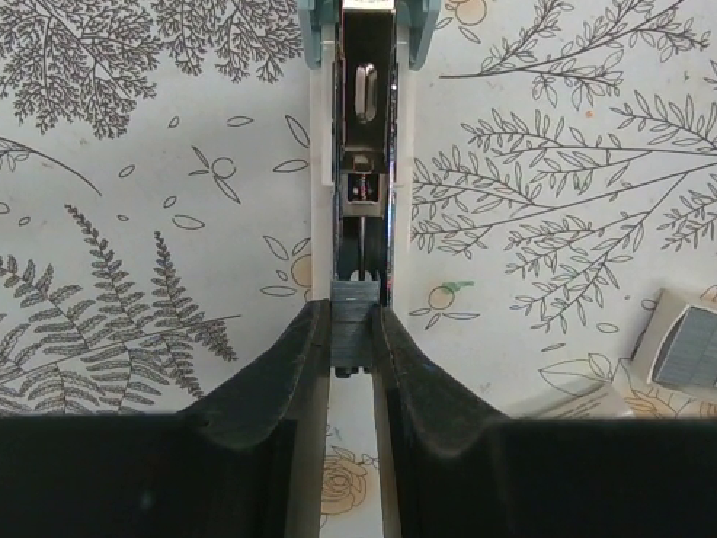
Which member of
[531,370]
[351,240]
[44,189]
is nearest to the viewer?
[351,240]

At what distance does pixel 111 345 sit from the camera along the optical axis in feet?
0.62

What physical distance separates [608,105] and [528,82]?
25 millimetres

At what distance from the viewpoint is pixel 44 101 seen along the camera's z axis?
0.540ft

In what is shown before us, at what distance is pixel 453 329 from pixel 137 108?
120 millimetres

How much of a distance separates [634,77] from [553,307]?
0.07 metres

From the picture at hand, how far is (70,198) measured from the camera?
0.571ft

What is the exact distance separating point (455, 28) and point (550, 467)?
5.95 inches

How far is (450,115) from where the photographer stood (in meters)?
0.17

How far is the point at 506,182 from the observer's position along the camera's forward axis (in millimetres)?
174

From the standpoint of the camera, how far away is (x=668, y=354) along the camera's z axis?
180 mm

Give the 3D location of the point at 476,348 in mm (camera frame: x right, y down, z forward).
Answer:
(39, 26, 192)

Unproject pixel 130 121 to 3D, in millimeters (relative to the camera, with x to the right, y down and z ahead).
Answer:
(-68, -44, 167)

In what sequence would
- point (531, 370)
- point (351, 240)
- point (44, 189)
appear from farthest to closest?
1. point (531, 370)
2. point (44, 189)
3. point (351, 240)

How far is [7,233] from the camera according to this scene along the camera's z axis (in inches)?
6.97

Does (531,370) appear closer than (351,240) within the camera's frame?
No

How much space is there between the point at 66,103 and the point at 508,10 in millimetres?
131

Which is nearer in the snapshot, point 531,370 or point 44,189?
point 44,189

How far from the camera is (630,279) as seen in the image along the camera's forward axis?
0.18 meters

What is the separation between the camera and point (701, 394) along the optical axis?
0.620 ft

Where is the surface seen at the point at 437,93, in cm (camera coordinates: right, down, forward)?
(2.3, -5.1, 16.5)

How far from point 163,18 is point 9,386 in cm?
13.3

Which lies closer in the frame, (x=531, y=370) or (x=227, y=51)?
(x=227, y=51)
